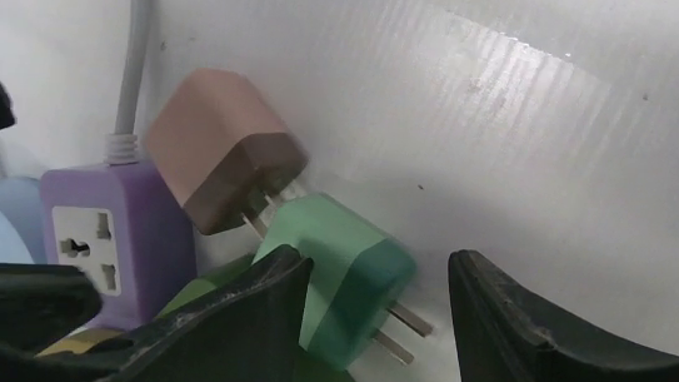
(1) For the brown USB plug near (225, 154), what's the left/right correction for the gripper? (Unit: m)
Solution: left: 0.049
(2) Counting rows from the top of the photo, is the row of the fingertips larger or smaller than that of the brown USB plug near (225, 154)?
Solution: larger
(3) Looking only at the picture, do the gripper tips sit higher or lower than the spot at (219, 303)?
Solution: higher
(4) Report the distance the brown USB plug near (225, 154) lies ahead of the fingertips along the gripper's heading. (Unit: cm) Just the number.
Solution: 3.0
